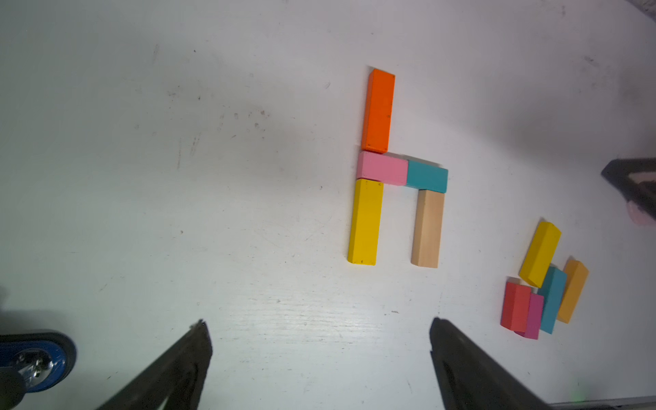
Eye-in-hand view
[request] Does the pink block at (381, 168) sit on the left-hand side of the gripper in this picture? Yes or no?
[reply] No
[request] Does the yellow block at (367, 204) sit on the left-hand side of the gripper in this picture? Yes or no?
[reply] No
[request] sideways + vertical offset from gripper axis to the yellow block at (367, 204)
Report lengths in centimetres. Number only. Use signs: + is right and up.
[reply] [4.8, -3.0]
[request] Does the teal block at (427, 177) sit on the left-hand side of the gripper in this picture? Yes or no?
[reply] No
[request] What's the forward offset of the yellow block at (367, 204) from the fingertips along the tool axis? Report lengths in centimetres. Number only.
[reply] 16.7
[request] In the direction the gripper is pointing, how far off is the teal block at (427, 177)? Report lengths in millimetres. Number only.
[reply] 200
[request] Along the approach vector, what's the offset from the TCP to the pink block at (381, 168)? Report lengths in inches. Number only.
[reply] 7.4
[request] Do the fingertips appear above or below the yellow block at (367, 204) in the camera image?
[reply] Below
